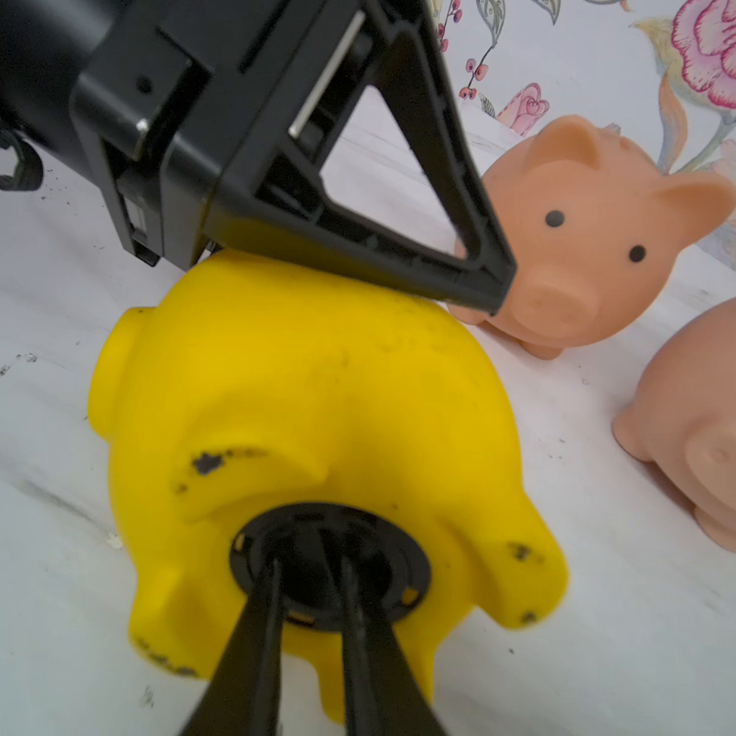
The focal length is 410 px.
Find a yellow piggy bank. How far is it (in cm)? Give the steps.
Position in the image: (295, 384)
Edges: (110, 453), (525, 495)
Span in the image = √((525 - 110)² + (495 - 453)²) = 417 px
Physical span ≈ 8.5 cm
Depth = focal length · physical span / span in the image = 410 · 8.5 / 417 = 8.4 cm
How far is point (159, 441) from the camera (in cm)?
8.0
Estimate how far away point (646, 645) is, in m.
0.160
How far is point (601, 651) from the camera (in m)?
0.155
